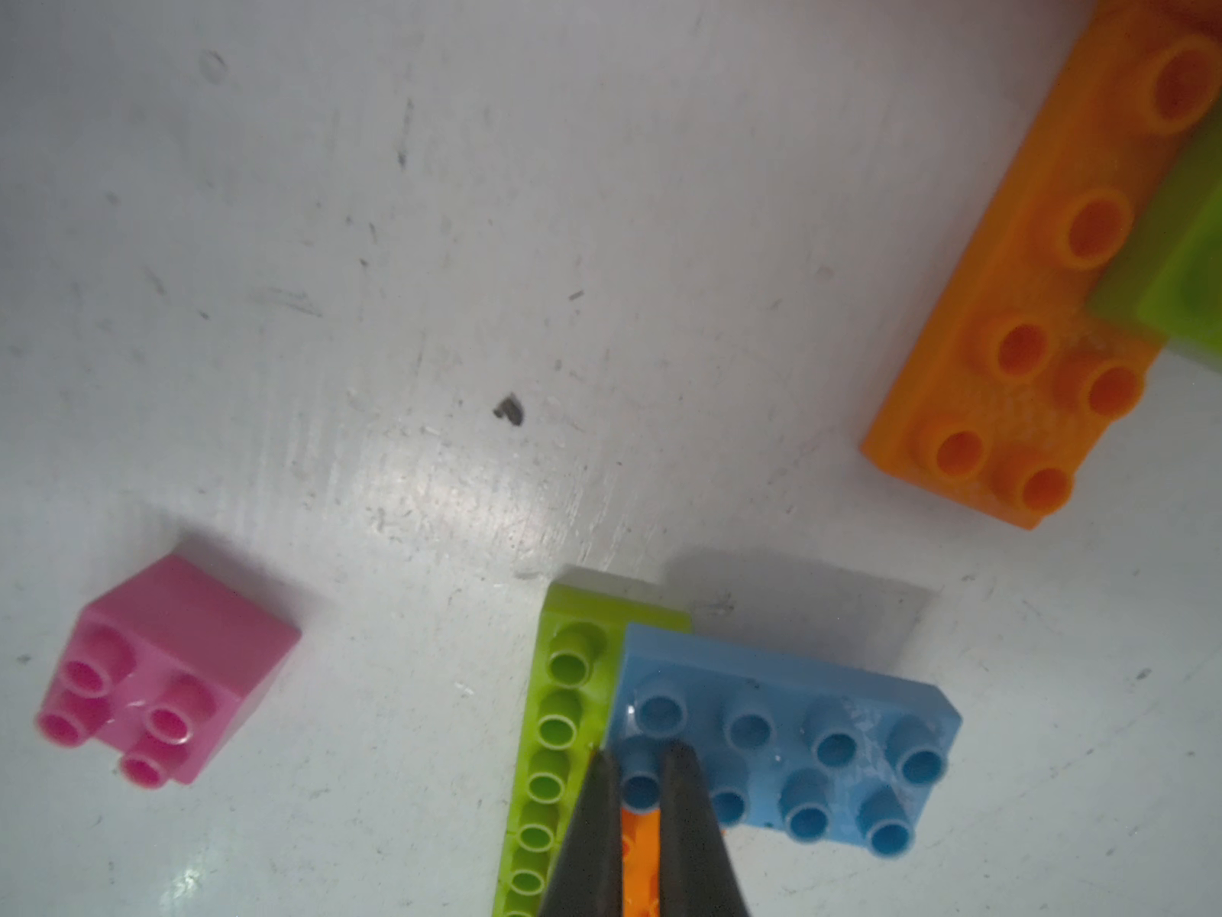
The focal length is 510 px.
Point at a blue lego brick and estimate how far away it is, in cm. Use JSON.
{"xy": [819, 743], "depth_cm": 8.8}
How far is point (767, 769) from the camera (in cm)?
9.2
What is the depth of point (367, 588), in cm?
11.1
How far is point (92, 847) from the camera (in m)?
0.147
